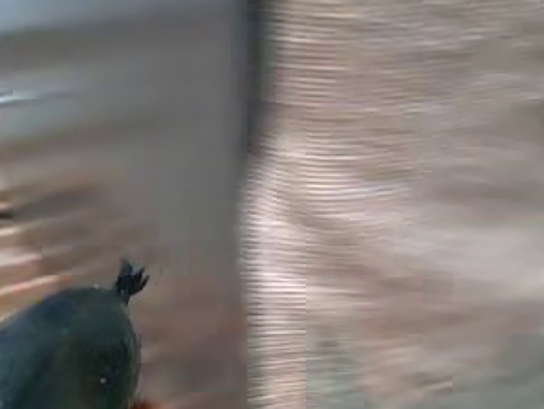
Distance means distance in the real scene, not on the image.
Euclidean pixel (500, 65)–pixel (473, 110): 14 mm.
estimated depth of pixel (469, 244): 227 mm.
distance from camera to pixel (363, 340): 226 mm.
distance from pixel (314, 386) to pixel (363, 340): 21 mm.
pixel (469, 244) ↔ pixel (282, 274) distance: 60 mm.
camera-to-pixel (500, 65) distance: 204 mm.
